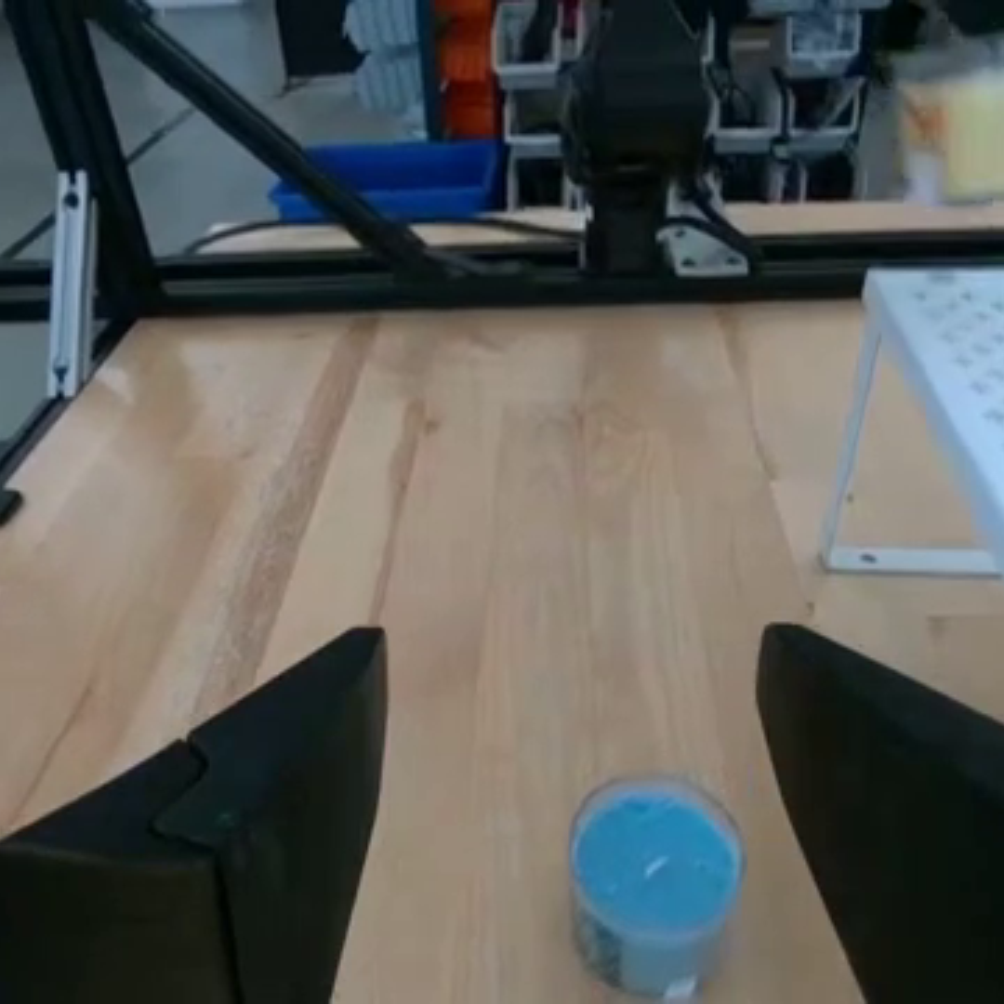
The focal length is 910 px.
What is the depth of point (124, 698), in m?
0.377
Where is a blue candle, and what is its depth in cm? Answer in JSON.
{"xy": [656, 840], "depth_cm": 27.0}
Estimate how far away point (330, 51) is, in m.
3.995
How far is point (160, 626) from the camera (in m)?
0.411
